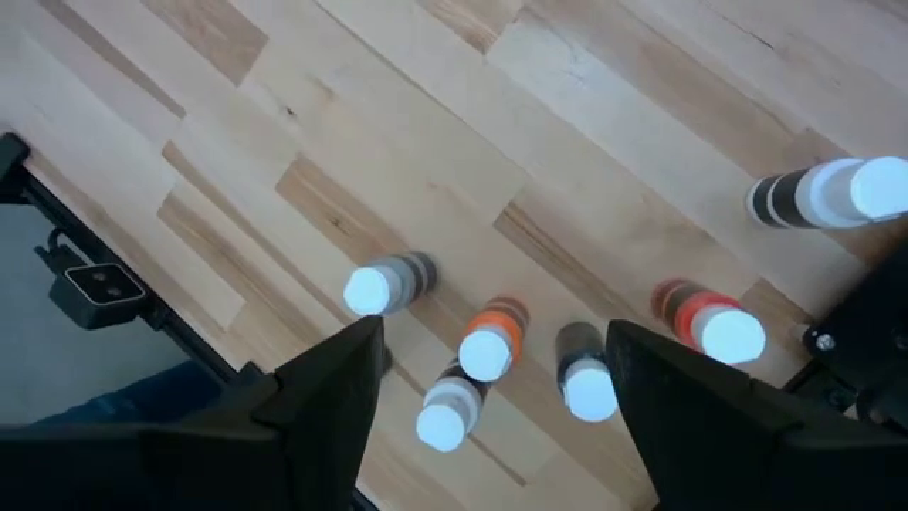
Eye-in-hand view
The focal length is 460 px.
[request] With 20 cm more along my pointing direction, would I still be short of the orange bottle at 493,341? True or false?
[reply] False.
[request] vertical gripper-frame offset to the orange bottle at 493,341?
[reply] Down: 6.7 cm.
